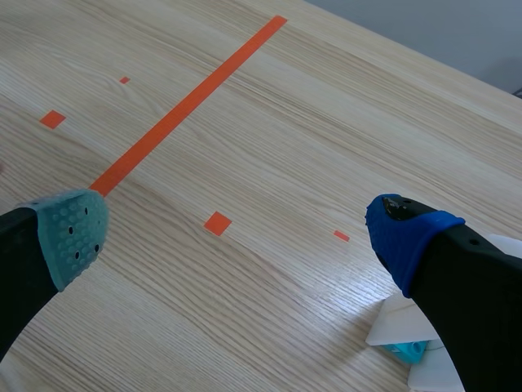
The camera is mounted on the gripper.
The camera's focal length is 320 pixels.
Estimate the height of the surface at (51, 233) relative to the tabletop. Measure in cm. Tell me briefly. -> Its height is 20 centimetres.
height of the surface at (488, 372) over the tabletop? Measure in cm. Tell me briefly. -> It's 22 centimetres up.
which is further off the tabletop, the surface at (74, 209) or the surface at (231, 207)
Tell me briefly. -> It's the surface at (74, 209).
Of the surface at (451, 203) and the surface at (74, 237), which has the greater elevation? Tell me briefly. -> The surface at (74, 237) is higher.
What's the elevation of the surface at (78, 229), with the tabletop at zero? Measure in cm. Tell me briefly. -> Its height is 20 centimetres.
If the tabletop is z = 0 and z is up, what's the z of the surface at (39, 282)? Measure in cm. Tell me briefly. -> Its height is 20 centimetres.
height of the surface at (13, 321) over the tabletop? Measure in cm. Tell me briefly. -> It's 20 centimetres up.
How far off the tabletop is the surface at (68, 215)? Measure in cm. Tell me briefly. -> Its height is 20 centimetres.
